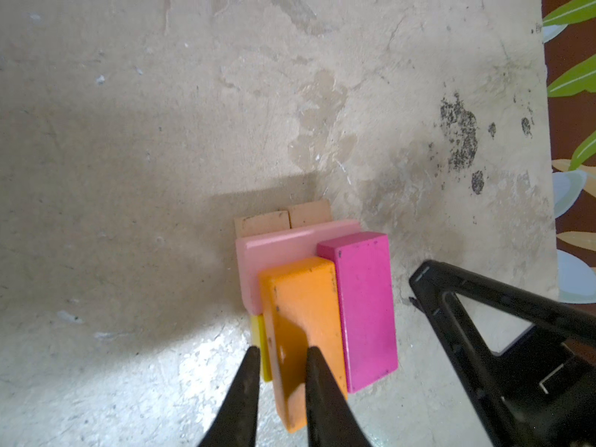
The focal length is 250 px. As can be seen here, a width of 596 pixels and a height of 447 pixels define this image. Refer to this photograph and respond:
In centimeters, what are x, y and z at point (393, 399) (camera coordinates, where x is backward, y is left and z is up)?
(-18.5, -6.7, -11.7)

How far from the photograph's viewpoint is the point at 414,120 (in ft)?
0.609

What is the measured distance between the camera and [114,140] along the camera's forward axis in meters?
0.101

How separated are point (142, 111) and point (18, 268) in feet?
0.246

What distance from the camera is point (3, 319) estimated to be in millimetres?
87

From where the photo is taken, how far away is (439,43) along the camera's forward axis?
196mm

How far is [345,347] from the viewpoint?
0.349 feet

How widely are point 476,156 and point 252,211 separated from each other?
0.662 feet

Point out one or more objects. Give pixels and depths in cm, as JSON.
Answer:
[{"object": "orange brick", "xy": [300, 302], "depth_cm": 9.5}]

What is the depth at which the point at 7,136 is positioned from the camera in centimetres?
8.6

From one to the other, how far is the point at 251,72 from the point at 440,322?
0.143 m

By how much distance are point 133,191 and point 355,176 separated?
0.124m

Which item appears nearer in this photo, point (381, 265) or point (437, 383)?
point (381, 265)

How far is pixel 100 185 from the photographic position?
9.9 cm

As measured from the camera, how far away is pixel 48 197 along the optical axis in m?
0.092

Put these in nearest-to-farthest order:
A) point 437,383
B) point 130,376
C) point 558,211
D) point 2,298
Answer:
point 2,298 → point 130,376 → point 437,383 → point 558,211

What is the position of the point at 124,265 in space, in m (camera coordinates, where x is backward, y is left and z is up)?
(-0.105, 0.076, -0.017)

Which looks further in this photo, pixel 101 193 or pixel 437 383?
pixel 437 383
